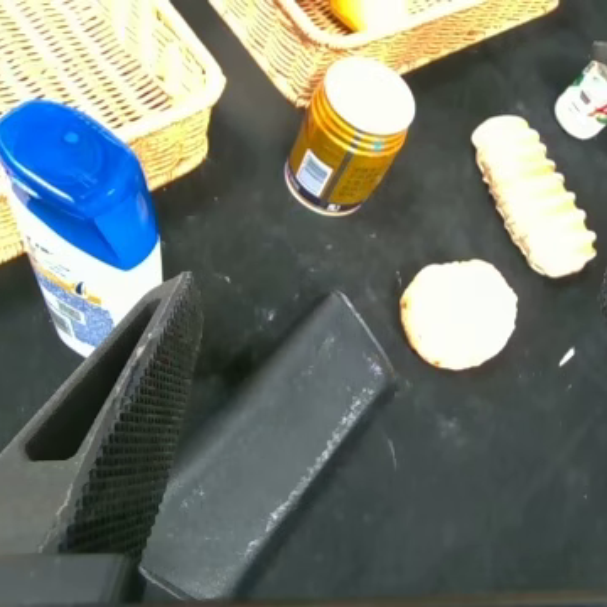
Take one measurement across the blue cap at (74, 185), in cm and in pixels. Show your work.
True size ≈ 3.6 cm
Edge pixels: (43, 222), (116, 137)
Size in pixels = √((116 - 43)² + (222 - 137)²) = 112 px
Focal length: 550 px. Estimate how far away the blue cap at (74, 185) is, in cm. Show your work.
Depth = focal length × true size / size in pixels = 550 × 3.6 / 112 = 17.7 cm
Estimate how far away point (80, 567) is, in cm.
5.9
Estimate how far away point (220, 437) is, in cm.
27.5
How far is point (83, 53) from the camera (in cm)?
36.5
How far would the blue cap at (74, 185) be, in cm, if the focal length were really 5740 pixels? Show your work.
Depth = focal length × true size / size in pixels = 5740 × 3.6 / 112 = 184.5 cm
